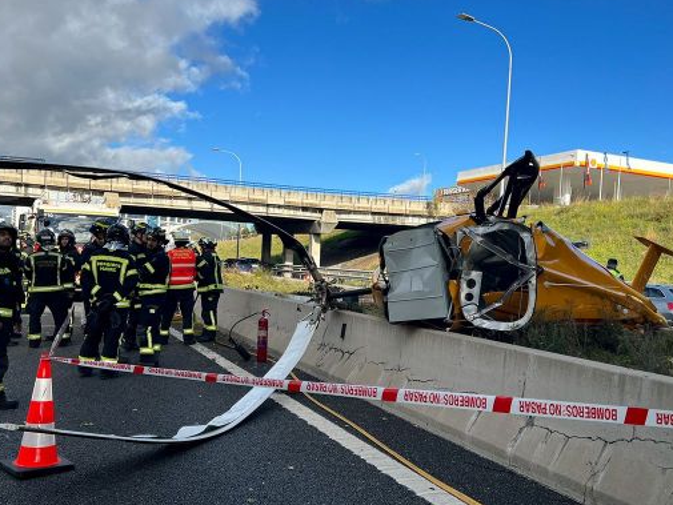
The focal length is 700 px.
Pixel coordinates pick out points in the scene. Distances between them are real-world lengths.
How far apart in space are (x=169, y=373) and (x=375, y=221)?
46156 millimetres

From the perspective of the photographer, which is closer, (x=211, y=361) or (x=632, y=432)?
(x=632, y=432)

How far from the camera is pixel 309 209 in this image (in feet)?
164

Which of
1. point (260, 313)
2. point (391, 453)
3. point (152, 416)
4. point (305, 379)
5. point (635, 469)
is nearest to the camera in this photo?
point (635, 469)

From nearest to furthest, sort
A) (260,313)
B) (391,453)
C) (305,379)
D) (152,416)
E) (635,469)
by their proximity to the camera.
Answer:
1. (635,469)
2. (391,453)
3. (152,416)
4. (305,379)
5. (260,313)

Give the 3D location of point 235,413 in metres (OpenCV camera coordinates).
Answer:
(-0.89, 1.42, 6.16)

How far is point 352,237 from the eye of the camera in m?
68.5

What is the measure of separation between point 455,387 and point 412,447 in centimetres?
69

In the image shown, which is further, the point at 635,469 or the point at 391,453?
the point at 391,453

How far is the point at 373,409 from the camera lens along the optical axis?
6.67 metres

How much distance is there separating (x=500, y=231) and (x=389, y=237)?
47.7 inches

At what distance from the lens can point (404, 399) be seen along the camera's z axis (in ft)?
15.6

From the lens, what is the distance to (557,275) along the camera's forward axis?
702 centimetres

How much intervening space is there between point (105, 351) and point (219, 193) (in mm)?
39644

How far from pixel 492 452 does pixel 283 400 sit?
97.9 inches

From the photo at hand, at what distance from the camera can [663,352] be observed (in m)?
6.15

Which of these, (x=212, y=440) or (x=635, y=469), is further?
(x=212, y=440)

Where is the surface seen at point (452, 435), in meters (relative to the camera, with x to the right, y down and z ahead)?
(0.94, 1.47, 5.66)

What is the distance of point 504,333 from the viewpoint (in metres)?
6.81

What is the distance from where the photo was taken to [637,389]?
413cm

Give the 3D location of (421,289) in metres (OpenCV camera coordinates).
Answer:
(0.84, 0.37, 6.89)

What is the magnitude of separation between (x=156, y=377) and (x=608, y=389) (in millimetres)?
5448

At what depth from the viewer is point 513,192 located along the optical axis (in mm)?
7686
